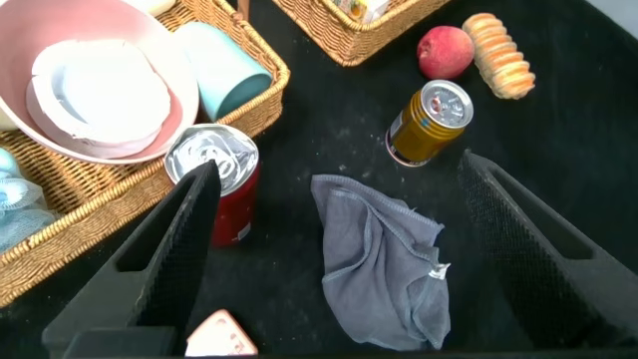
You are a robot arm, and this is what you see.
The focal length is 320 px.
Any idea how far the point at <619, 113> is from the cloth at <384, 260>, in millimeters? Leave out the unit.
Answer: 494
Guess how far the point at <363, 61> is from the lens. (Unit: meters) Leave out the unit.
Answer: 0.450
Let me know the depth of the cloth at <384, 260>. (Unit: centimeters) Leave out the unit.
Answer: 31.9
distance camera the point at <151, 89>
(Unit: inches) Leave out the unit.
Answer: 11.8
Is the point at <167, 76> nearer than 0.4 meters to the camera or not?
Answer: Yes.
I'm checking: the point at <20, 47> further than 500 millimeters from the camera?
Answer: No.
